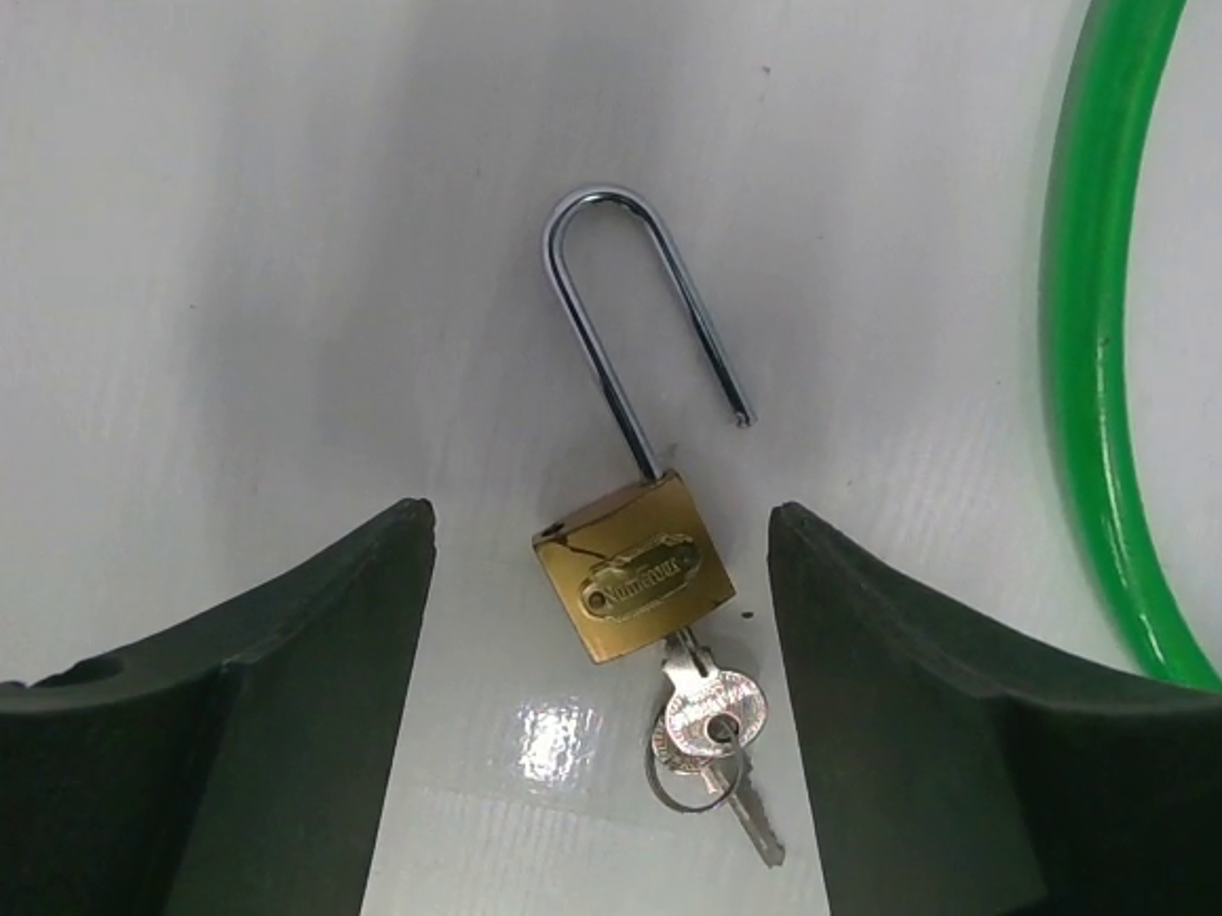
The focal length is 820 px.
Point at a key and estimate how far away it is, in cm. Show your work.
Location: (712, 695)
Edges: (671, 738), (725, 670)
Size in pixels = sqrt((725 - 671)^2 + (738 - 670)^2) = 87 px
Actual size ≈ 1.7 cm
Depth = focal length * actual size / size in pixels = 820 * 1.7 / 87 = 16.0 cm
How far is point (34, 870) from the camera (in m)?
0.05
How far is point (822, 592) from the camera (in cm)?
11.6
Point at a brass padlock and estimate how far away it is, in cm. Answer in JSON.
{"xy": [634, 566], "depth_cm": 14.4}
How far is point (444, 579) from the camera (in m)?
0.15
